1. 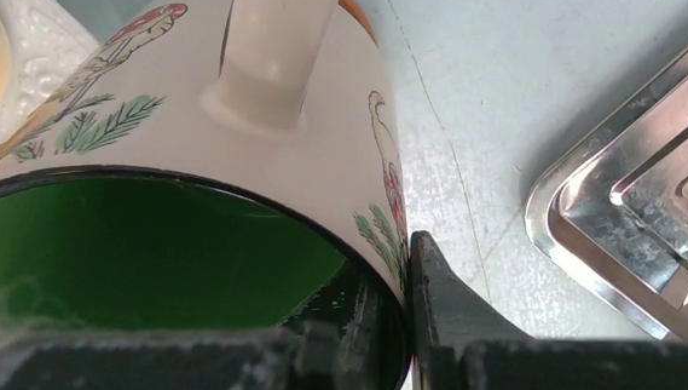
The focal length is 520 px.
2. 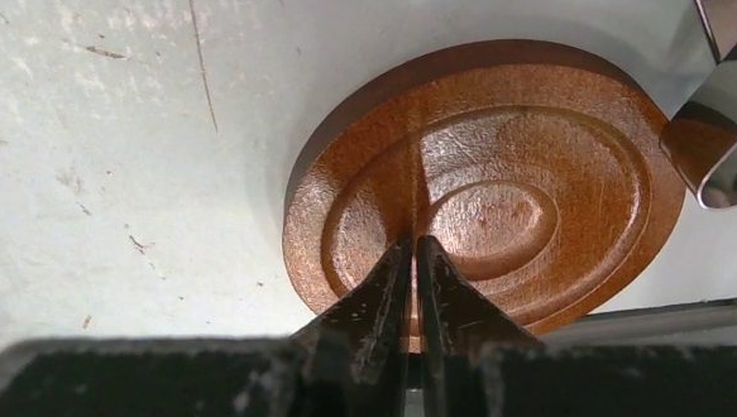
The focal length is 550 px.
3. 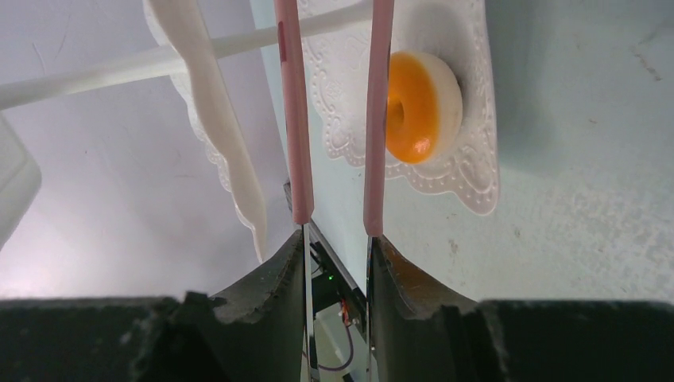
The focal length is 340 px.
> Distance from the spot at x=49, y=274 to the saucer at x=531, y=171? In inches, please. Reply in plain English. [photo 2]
roughly 5.2 in
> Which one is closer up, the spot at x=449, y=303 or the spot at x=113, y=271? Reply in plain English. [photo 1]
The spot at x=449, y=303 is nearer the lens.
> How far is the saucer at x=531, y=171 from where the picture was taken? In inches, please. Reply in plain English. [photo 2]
Somewhere near 5.2 in.
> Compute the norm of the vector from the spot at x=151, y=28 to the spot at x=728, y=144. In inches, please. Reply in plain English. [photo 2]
Close to 4.7 in.
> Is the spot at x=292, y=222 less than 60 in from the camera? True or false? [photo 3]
true
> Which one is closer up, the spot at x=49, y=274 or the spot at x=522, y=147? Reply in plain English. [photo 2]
The spot at x=522, y=147 is closer.
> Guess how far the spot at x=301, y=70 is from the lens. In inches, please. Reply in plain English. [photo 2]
Close to 4.7 in.
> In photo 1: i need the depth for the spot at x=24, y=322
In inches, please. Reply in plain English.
Looks like 5.2 in.
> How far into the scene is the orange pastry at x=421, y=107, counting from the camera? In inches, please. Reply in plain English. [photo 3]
I'd say 7.2 in.
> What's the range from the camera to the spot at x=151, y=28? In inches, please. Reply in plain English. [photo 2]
I'd say 4.3 in.
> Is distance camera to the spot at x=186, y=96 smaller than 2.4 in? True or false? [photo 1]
false
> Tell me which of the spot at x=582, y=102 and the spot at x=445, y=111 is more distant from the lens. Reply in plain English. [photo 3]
It would be the spot at x=445, y=111.
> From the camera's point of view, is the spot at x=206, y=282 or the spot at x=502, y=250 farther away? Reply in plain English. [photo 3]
The spot at x=206, y=282 is more distant.
